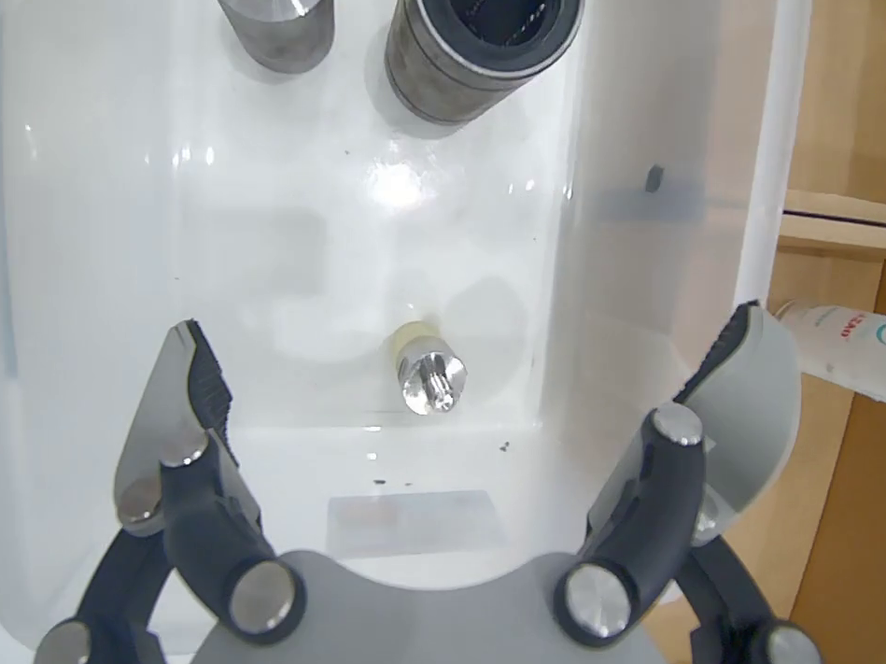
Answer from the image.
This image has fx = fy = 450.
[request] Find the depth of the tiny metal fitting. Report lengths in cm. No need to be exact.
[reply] approx. 17 cm
